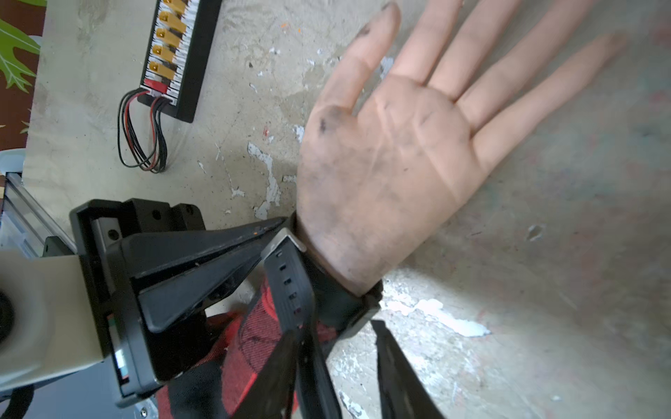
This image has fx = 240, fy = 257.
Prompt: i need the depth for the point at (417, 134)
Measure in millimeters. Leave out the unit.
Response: 111

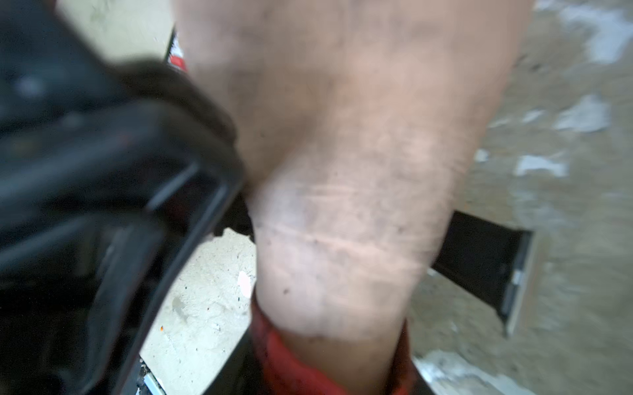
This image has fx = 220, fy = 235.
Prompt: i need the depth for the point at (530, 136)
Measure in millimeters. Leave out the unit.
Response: 95

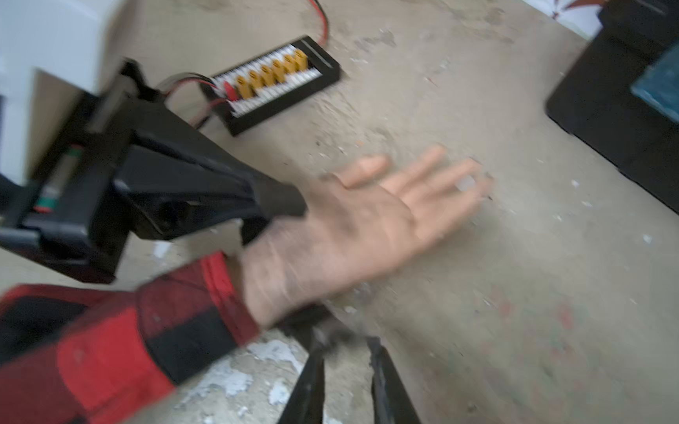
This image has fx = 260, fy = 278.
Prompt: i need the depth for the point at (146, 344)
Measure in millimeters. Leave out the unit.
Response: 131

